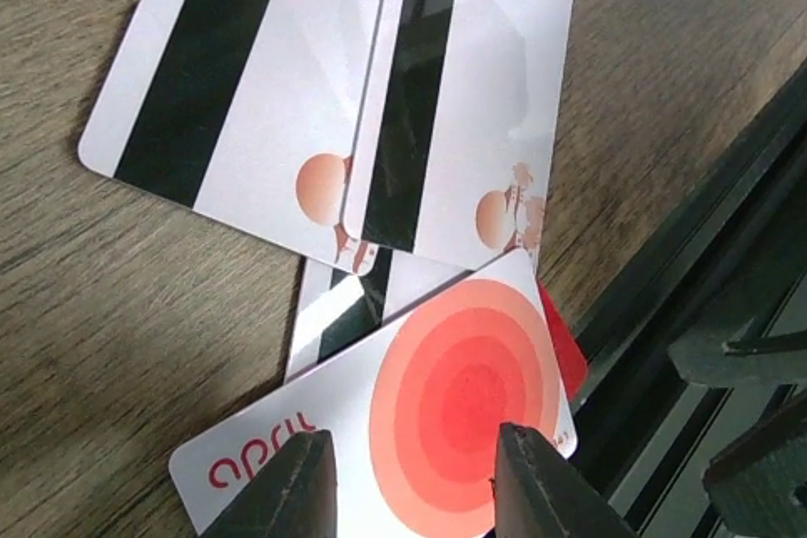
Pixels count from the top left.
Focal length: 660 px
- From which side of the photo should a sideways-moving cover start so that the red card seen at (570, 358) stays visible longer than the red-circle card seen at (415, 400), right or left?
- Left.
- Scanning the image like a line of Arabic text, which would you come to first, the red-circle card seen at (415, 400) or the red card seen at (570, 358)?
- The red card.
